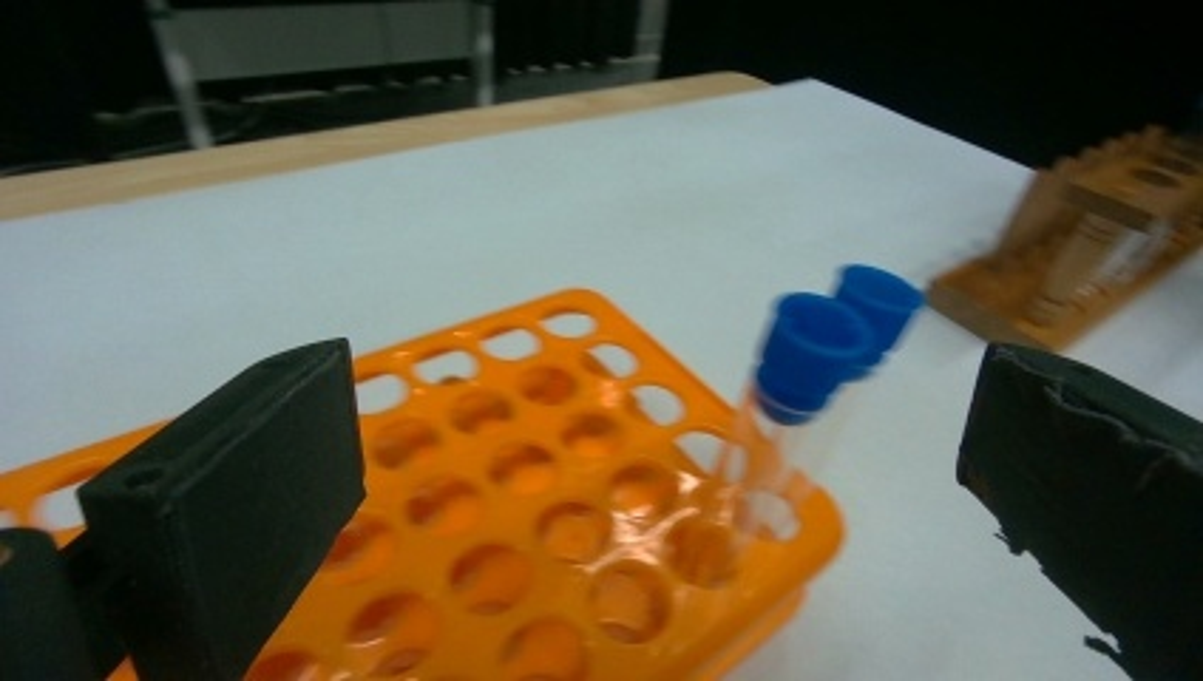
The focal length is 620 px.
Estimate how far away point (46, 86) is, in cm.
124.9
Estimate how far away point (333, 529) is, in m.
0.079
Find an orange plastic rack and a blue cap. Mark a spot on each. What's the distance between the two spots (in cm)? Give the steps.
Orange plastic rack: pixel (506, 571), depth ≈ 14.1 cm
Blue cap: pixel (821, 336), depth ≈ 10.5 cm
Difference in the image plane ≈ 8.0 cm
Depth difference = 14.1 − 10.5 = 3.6 cm
Straight-line distance = √(difference in the image plane² + depth difference²) = √(8.0² + 3.6²) = 8.8 cm
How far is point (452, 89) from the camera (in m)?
2.172
